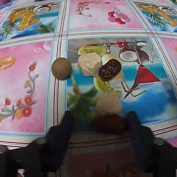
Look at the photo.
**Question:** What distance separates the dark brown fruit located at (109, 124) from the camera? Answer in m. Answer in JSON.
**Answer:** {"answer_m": 0.114}

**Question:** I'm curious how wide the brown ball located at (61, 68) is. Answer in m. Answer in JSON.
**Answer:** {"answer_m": 0.022}

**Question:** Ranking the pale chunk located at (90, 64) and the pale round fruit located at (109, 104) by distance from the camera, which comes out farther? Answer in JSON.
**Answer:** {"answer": "pale chunk"}

